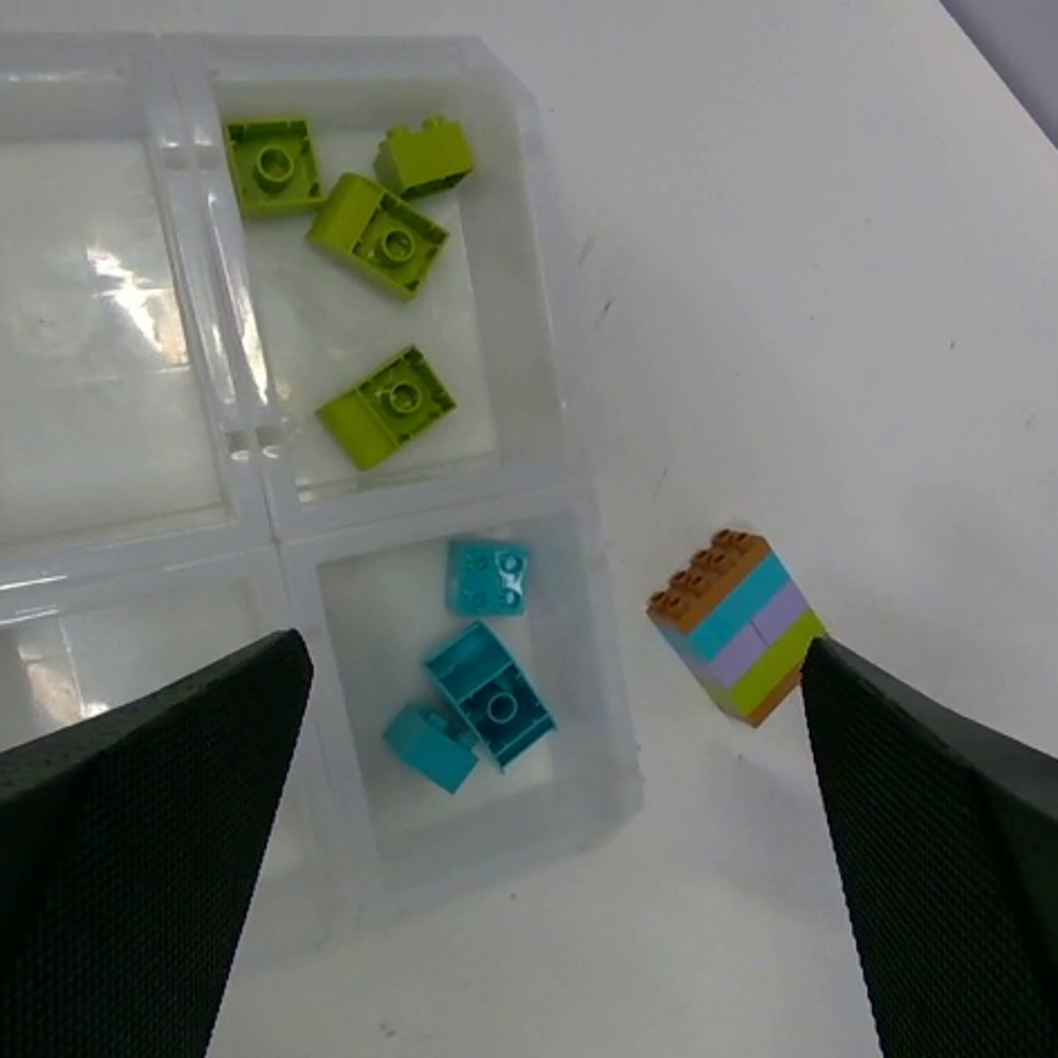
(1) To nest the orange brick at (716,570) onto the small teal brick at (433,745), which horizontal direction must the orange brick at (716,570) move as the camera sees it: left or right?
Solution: Left
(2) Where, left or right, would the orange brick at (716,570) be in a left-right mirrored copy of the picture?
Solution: Left
